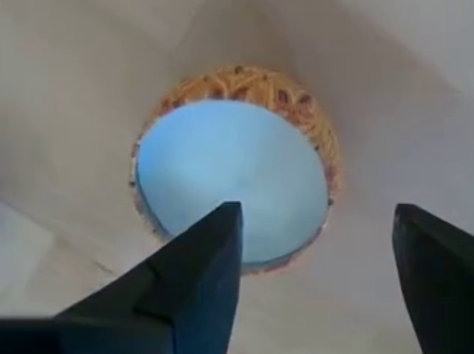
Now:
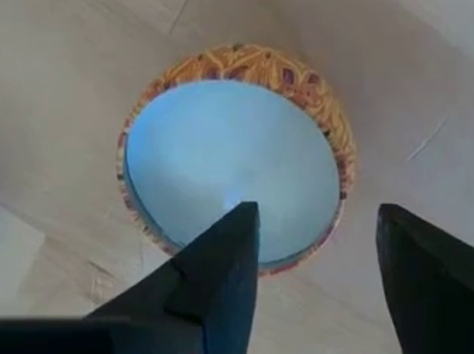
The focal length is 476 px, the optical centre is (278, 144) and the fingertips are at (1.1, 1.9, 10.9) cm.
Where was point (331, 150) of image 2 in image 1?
[320, 163]
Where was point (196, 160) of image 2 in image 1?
[201, 169]
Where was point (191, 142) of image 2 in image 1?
[197, 153]
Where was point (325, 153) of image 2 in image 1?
[315, 165]
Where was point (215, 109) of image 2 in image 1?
[218, 125]
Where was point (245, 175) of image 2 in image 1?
[243, 183]
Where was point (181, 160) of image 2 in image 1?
[188, 169]
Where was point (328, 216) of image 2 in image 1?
[317, 220]
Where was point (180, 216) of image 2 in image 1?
[185, 220]
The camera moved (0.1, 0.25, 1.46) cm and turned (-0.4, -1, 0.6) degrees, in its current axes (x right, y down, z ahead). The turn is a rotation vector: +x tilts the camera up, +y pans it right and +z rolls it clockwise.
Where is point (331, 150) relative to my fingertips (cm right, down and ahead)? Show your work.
In image 1: (320, 163)
Lens distortion: small
Without the rotation = (320, 163) rotated by (0.4, 1, -0.6) degrees = (329, 159)
Shift in y = 159 - 150 = 9 px, too small to triangulate
Depth: about 11.1 cm
Right of the camera = (x - centre x) * depth / focal length = (331 - 278) * 11.1 / 476 = 1.2 cm
Down from the camera = (y - centre y) * depth / focal length = (150 - 144) * 11.1 / 476 = 0.1 cm
From the fingertips = (right, down, depth) - fingertips = (1.2, 0.1, 11.1) - (1.1, 1.9, 10.9) = (0.1, -1.8, 0.2) cm
Between the fingers? maybe
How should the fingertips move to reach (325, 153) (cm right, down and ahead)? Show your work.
In image 1: (315, 165)
Lens distortion: small
Without the rotation = (315, 165) rotated by (0.4, 1, -0.6) degrees = (324, 161)
Shift in y = 161 - 153 = 8 px, too small to triangulate
Depth: about 11.3 cm
Right of the camera = (x - centre x) * depth / focal length = (325 - 278) * 11.3 / 476 = 1.1 cm
Down from the camera = (y - centre y) * depth / focal length = (153 - 144) * 11.3 / 476 = 0.2 cm
From the fingertips = (right, down, depth) - fingertips = (1.1, 0.2, 11.3) - (1.1, 1.9, 10.9) = (0.0, -1.7, 0.4) cm
Between the fingers? maybe
